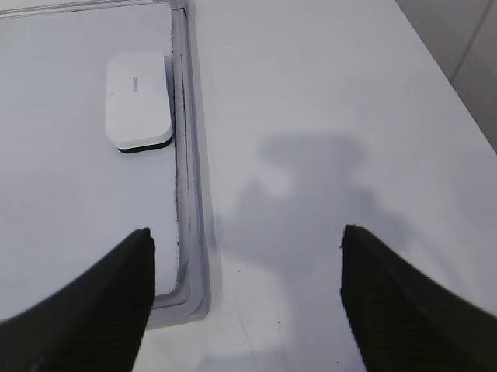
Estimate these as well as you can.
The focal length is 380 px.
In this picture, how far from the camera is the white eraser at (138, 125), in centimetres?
approximately 36.9 cm
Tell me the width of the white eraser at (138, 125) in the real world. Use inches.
approximately 2.5 in
